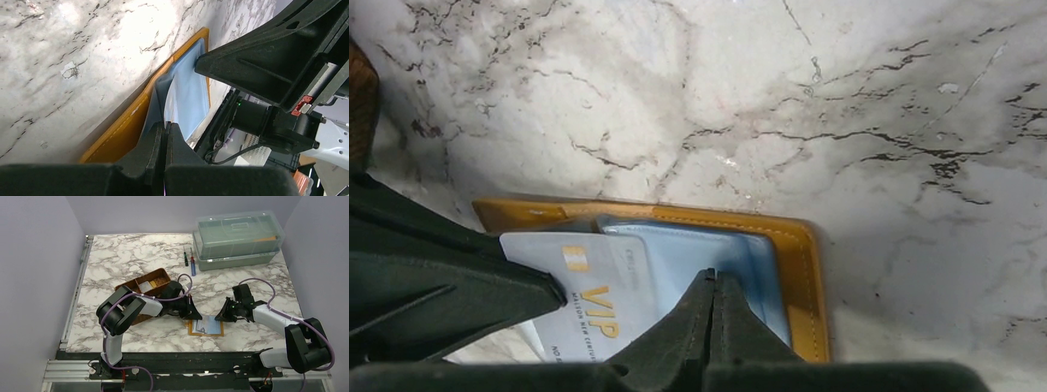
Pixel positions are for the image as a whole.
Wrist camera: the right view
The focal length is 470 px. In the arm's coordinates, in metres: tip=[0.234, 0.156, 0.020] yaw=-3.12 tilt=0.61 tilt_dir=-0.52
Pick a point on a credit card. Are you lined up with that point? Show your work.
Credit card: at (588, 278)
Going straight down, the gripper lands at: (735, 266)
Gap right in the image ≈ -0.053 m
Gap up in the image ≈ -0.015 m
Image right, in the arm's axes = (cos(yaw), sin(yaw)) = (cos(-3.12), sin(-3.12)) = (-1.000, -0.022)
Image up, in the arm's axes = (-sin(yaw), cos(yaw)) = (0.022, -1.000)
Move = gap right · image right + gap up · image up = -0.053 · (-1.000, -0.022) + (-0.015) · (0.022, -1.000) = (0.053, 0.016) m
Goal = tip + move = (0.234, 0.156) + (0.053, 0.016) = (0.287, 0.172) m
Distance to move = √(0.053² + 0.016²) = 0.055 m
Lined up (within 0.02 m)? 0.055 ≥ 0.02, so no
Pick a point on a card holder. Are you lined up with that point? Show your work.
Card holder: at (802, 271)
Going straight down, the gripper lands at: (735, 266)
Gap right in the image ≈ 0.025 m
Gap up in the image ≈ 0.009 m
Image right, in the arm's axes = (cos(yaw), sin(yaw)) = (cos(-3.12), sin(-3.12)) = (-1.000, -0.022)
Image up, in the arm's axes = (-sin(yaw), cos(yaw)) = (0.022, -1.000)
Move = gap right · image right + gap up · image up = 0.025 · (-1.000, -0.022) + 0.009 · (0.022, -1.000) = (-0.025, -0.010) m
Goal = tip + move = (0.234, 0.156) + (-0.025, -0.010) = (0.209, 0.146) m
Distance to move = √((-0.025)² + (-0.010)²) = 0.027 m
Lined up (within 0.02 m)? 0.027 ≥ 0.02, so no
